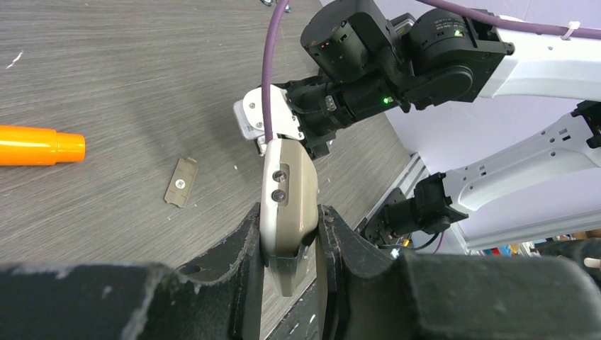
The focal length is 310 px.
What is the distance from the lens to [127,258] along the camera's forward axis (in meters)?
0.284

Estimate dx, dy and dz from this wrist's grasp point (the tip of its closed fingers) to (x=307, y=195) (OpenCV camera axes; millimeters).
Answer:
(6, -9, -34)

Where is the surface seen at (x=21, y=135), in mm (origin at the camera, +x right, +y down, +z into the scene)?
(-220, -28, 239)

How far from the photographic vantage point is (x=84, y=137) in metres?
0.296

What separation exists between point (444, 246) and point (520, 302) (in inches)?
31.79

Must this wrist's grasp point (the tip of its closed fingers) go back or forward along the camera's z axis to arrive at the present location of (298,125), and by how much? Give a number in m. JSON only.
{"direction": "forward", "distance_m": 0.193}

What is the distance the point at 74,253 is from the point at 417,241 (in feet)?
1.904

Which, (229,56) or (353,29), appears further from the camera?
(229,56)

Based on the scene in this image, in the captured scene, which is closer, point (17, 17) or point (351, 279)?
point (351, 279)

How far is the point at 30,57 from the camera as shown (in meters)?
0.290

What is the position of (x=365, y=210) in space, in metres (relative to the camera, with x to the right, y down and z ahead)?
(0.122, 0.076, 0.578)

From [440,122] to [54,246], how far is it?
31.23 inches

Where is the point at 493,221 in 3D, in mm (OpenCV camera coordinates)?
(506, 133, 795)

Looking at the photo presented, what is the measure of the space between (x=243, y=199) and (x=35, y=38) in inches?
10.64

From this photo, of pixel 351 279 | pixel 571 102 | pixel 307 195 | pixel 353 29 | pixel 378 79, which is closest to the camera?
pixel 351 279

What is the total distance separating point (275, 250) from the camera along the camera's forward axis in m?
0.109

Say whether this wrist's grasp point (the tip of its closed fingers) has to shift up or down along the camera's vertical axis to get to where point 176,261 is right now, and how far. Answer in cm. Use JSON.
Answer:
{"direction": "down", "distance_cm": 7.5}

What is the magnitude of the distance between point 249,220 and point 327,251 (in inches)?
1.51

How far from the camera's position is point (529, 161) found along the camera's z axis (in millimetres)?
403

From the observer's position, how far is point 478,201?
1.529 feet

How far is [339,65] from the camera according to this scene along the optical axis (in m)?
0.277

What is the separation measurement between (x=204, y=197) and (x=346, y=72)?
214 mm

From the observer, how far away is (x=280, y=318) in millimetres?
371

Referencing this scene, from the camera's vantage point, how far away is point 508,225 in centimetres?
77.9

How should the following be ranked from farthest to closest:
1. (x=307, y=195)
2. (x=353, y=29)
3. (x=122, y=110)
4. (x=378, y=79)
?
1. (x=122, y=110)
2. (x=378, y=79)
3. (x=353, y=29)
4. (x=307, y=195)

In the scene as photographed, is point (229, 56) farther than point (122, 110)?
Yes

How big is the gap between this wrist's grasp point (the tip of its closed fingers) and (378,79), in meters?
0.197
